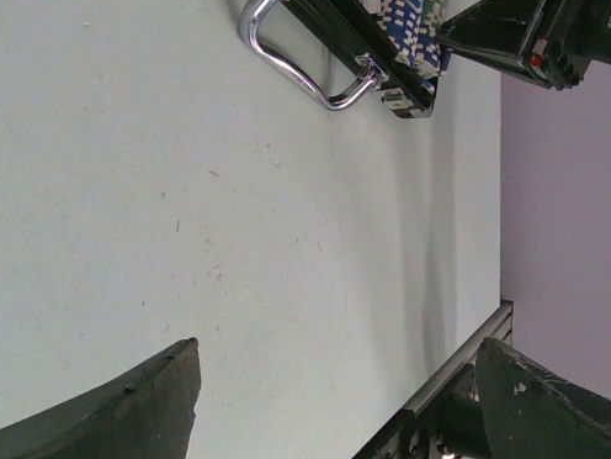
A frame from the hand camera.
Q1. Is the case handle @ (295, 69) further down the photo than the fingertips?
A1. no

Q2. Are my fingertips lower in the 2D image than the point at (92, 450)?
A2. no

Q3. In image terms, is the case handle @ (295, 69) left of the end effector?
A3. yes

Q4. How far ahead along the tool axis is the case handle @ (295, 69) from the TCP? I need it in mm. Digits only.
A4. 224

